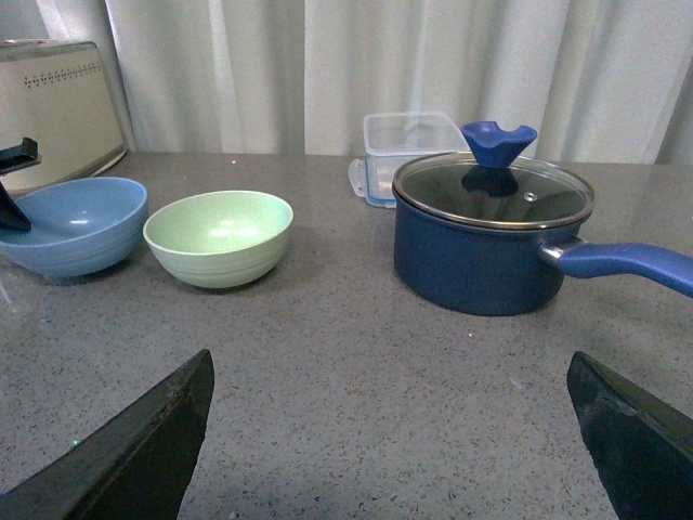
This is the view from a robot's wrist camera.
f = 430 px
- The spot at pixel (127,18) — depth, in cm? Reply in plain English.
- Along the camera's viewing axis, the spot at pixel (127,18) is 63.5 cm out.
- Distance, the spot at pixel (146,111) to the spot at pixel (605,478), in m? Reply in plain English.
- Going straight from the spot at pixel (146,111) to the spot at pixel (605,478) covers 0.801 m.
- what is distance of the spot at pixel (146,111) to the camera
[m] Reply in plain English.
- The spot at pixel (146,111) appears at a camera distance of 0.718 m.
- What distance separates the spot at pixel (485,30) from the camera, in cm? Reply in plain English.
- In this image, the depth of the spot at pixel (485,30) is roughly 64.3 cm.
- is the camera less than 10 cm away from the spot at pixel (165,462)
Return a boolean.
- True
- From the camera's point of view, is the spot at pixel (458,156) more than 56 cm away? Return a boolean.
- False
